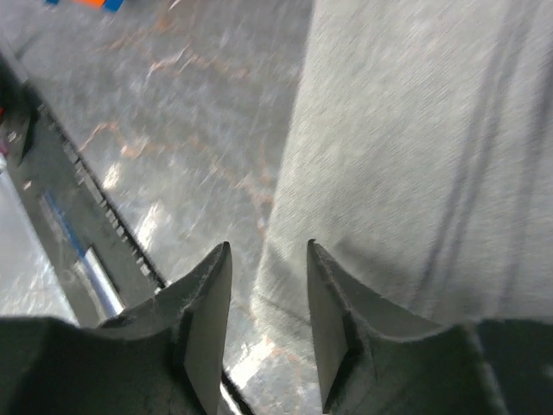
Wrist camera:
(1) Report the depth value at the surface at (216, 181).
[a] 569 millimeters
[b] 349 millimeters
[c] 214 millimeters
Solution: c
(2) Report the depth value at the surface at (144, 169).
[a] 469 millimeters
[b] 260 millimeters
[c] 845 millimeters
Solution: b
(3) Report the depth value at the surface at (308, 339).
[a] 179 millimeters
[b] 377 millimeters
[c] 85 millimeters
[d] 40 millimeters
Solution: a
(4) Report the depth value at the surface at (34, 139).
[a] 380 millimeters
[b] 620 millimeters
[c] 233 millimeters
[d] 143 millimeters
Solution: a
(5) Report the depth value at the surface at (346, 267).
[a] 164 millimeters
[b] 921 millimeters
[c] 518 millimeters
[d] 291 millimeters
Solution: a
